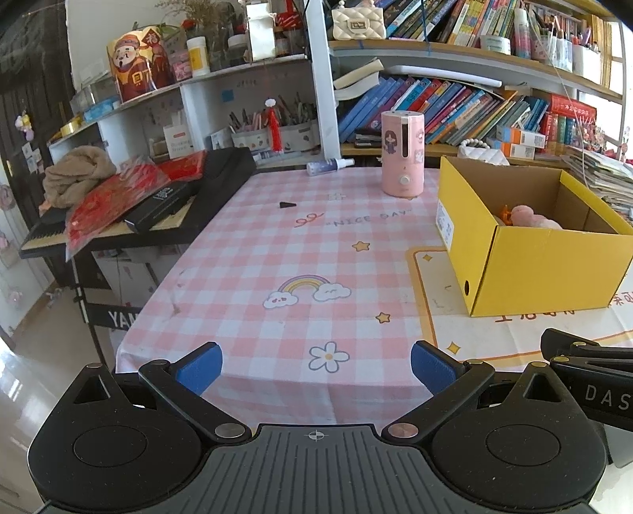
Going by depth from the camera, is the surface at (409, 386) the nearer one relative to the surface at (421, 271)? Yep
Going by depth from the camera, is the surface at (67, 212) the nearer one relative to the surface at (571, 239)? Nope
Going by depth from the camera, is the surface at (195, 288) the nearer one relative to the surface at (261, 218)? Yep
Find the depth of the surface at (328, 185). Use millimetres. Digits only. 635
What distance is there between the surface at (261, 218) and the surface at (571, 239) in millimetres? Digits only. 492
Give an estimate of the distance between the surface at (195, 288) and the surface at (409, 386). Use millimetres. Digits only. 308
Between the surface at (67, 212) and the surface at (421, 271), what's the distance in millimetres? Digits only. 1022
